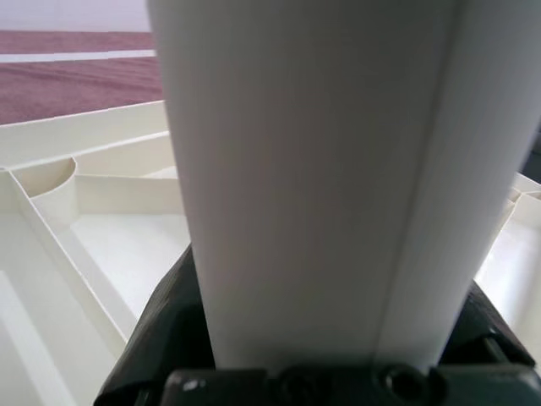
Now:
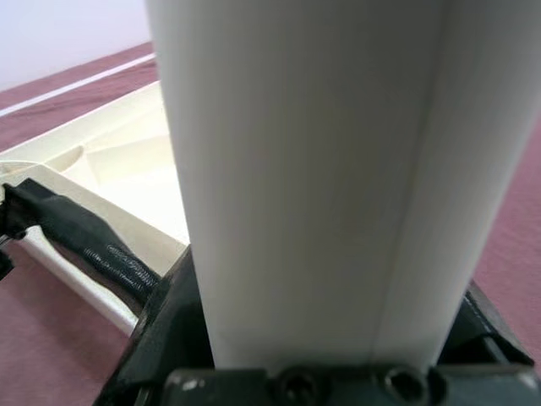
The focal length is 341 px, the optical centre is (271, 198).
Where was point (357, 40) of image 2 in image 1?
out of view
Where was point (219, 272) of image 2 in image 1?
moved
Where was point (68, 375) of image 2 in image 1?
out of view
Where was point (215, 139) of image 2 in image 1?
moved
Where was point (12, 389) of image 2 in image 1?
out of view
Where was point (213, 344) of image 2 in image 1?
moved
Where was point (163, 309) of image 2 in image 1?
on the gripper
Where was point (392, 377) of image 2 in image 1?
on the gripper
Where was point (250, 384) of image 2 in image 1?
on the gripper
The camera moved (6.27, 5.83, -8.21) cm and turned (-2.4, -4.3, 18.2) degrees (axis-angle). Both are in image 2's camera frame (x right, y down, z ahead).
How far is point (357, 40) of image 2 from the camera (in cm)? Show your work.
In image 1: out of view, so can't triangulate
Depth ≈ 3.9 cm
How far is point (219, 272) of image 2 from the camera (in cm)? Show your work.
In image 1: it moved, so can't triangulate
Depth ≈ 6.2 cm
